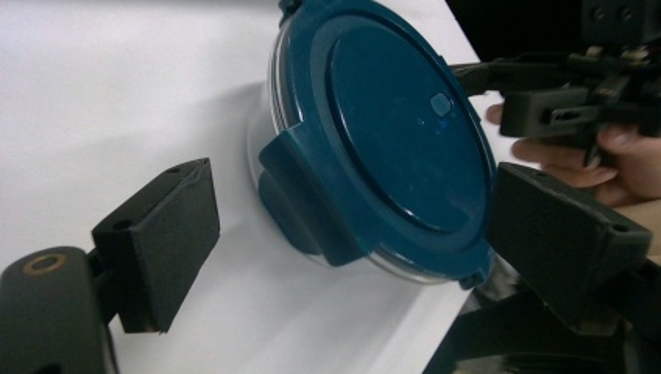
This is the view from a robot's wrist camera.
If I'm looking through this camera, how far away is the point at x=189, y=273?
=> 0.086 meters
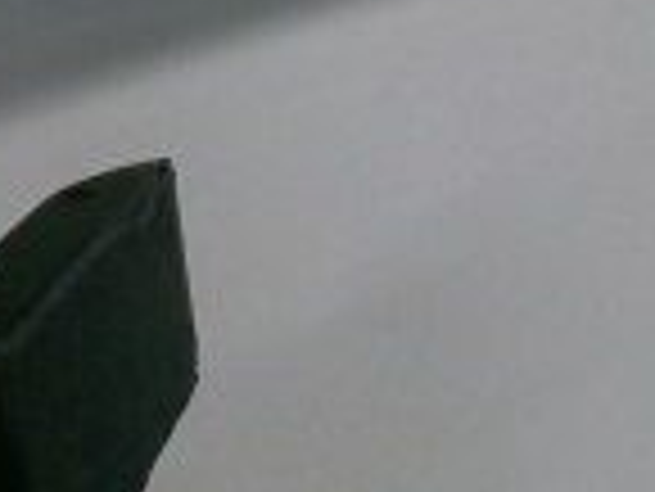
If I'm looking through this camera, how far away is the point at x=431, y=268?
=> 0.213 meters
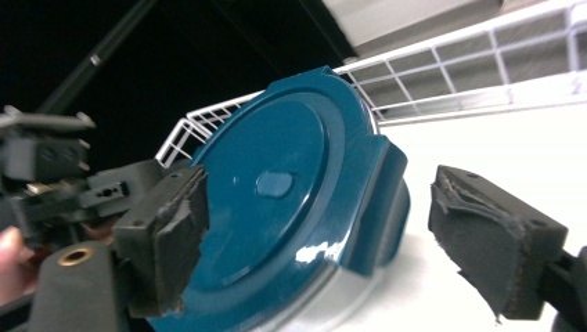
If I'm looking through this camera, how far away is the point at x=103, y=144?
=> 0.945 meters
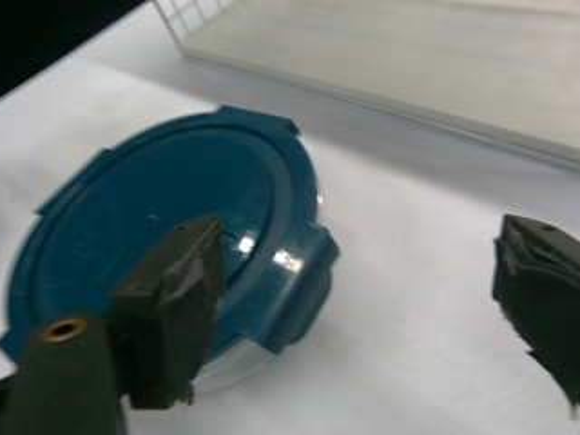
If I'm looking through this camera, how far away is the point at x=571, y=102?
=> 0.223 meters
